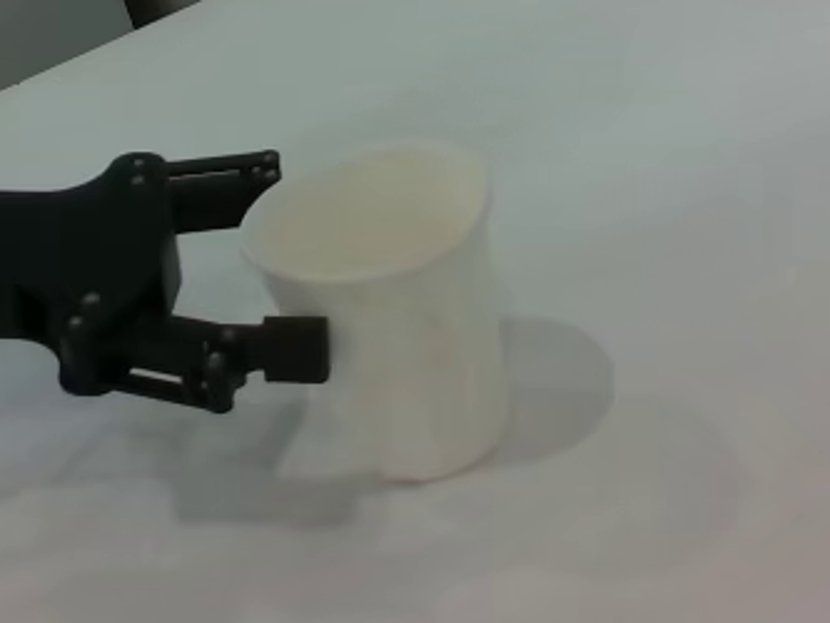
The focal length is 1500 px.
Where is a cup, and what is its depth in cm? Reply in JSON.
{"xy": [372, 242], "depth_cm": 45.8}
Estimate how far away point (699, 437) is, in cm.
43.9
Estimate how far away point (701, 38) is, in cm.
65.1
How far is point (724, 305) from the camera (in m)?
0.488
